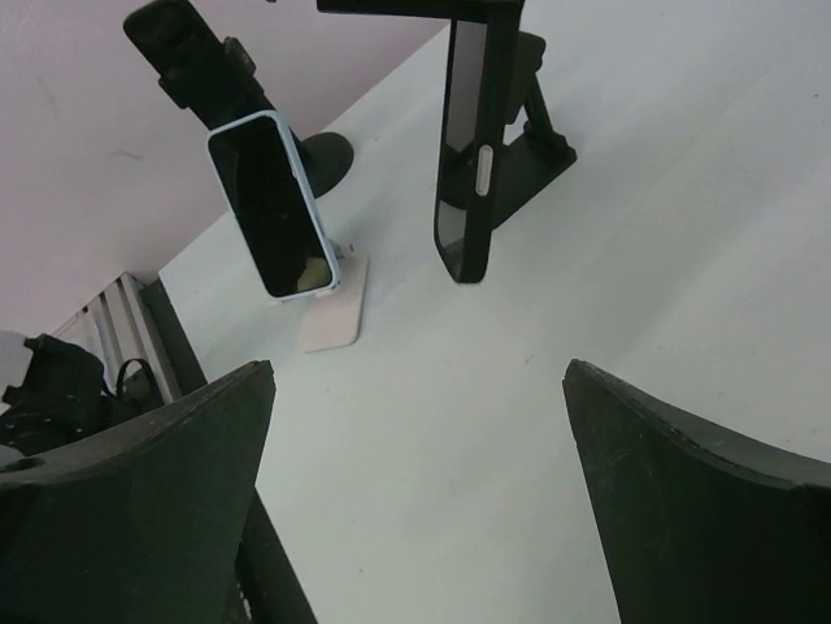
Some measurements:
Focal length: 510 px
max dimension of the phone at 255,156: 15.1 cm
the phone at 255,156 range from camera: 40.4 cm
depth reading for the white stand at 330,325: 48.3 cm
